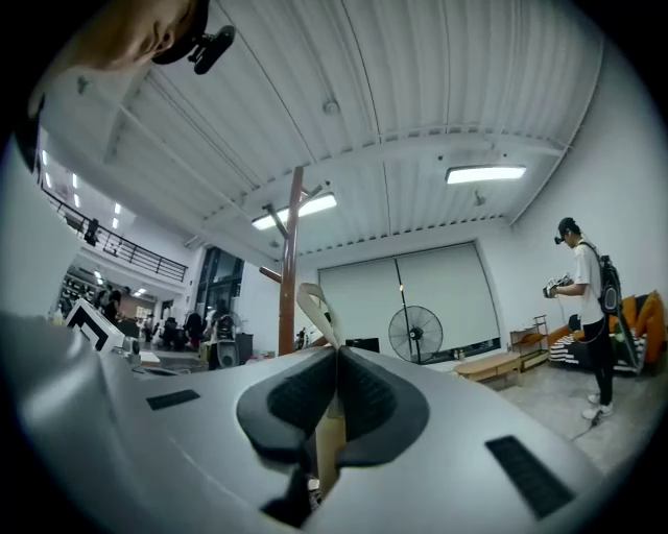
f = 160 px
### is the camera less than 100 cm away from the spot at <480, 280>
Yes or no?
No.

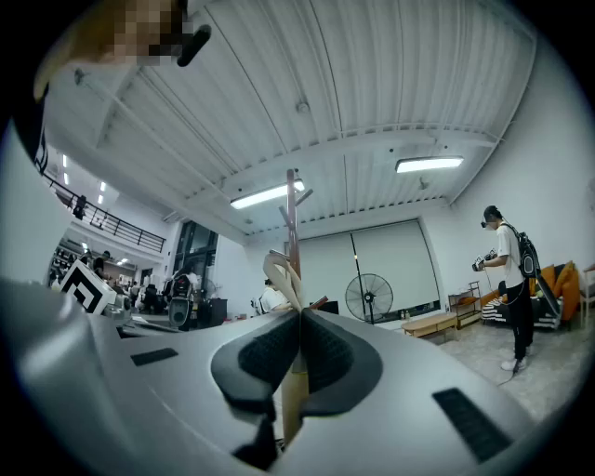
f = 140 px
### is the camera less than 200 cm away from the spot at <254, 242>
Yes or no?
No.

